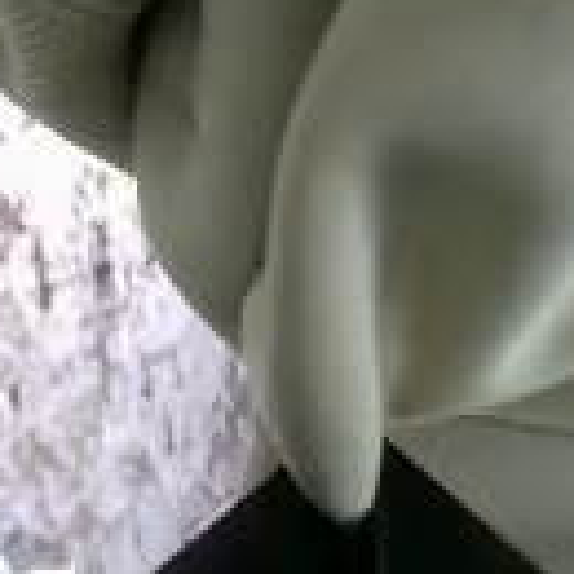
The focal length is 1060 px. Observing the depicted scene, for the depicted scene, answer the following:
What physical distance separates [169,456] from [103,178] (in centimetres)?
5.4

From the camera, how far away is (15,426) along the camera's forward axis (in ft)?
0.578

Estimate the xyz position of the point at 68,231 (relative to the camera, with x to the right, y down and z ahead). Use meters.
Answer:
(-0.035, -0.009, 0.171)

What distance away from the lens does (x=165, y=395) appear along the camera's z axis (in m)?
0.189

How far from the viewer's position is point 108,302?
178 millimetres

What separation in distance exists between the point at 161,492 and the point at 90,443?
1.9cm

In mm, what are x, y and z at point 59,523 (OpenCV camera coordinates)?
(-40, 41, 185)

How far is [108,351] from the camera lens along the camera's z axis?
0.588 ft

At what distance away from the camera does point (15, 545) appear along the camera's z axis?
0.604 feet

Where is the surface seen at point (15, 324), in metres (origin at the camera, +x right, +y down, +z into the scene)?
(-0.043, 0.006, 0.171)

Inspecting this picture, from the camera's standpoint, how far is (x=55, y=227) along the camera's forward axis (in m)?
0.169

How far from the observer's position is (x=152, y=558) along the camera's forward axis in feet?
0.653

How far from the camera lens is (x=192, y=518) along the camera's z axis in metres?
0.200

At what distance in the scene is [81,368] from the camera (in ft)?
0.584
